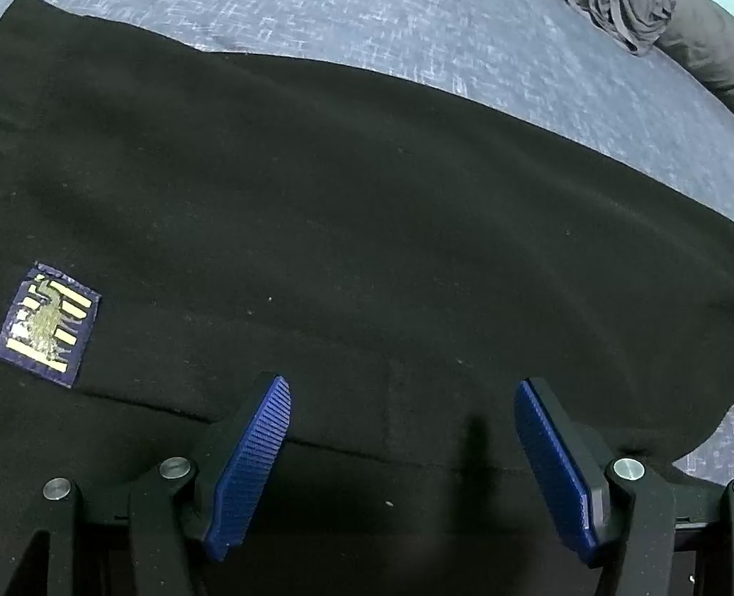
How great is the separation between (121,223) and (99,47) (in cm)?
10.3

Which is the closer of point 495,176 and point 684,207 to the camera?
point 495,176

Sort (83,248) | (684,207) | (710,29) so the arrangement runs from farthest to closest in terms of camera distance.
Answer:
(710,29)
(684,207)
(83,248)

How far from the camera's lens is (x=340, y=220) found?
0.173m

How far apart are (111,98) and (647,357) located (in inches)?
11.57

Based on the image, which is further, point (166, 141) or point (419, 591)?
point (166, 141)

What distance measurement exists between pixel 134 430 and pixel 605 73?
585mm

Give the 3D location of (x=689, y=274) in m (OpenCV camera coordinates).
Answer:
(0.229, -0.012, 0.248)

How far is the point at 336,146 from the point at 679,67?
0.907m

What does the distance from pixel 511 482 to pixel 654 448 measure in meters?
0.103

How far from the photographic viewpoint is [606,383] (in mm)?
184

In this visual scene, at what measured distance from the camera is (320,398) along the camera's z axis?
0.448 ft

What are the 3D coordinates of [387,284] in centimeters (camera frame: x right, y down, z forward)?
(0.8, -0.5, 16.7)

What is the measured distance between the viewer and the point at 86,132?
13.8cm

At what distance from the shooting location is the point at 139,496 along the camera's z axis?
0.219 feet

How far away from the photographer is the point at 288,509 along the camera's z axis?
117 mm

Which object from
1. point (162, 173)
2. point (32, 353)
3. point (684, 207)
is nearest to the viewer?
point (32, 353)

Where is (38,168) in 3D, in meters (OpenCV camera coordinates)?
(-0.123, -0.044, 0.122)

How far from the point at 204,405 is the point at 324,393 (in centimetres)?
3.8

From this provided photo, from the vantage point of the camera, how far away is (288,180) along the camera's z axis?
171mm

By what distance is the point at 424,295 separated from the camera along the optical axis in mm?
170

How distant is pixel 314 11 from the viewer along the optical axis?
0.264 meters
